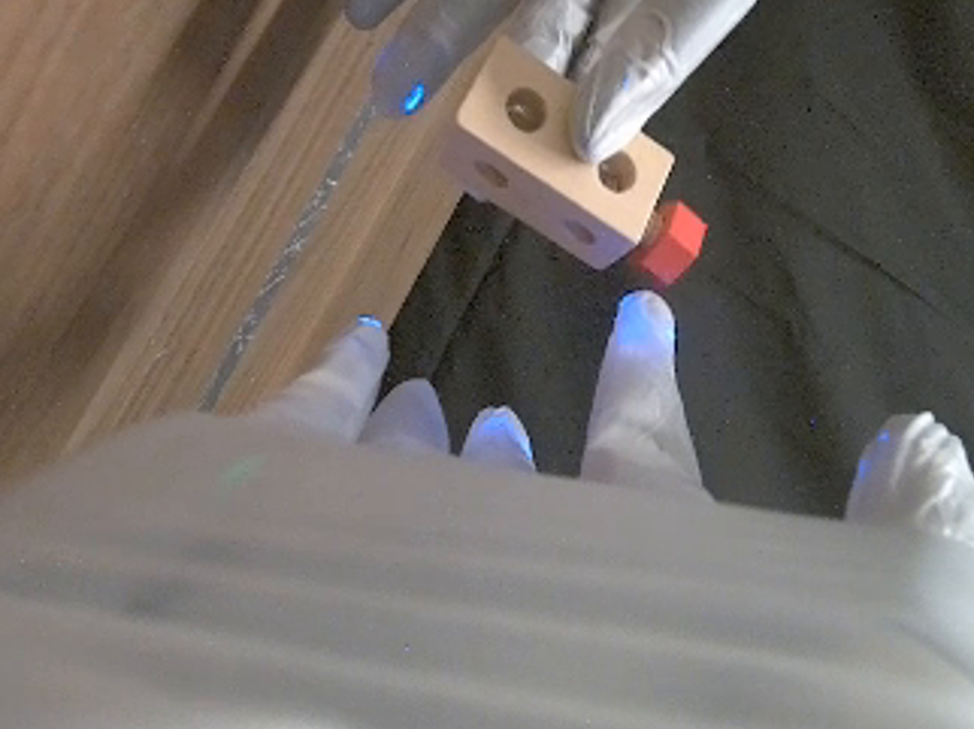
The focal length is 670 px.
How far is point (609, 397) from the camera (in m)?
0.138
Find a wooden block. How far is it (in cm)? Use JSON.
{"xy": [564, 149], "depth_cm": 18.1}
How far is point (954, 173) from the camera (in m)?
0.665
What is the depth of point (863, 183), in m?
0.657
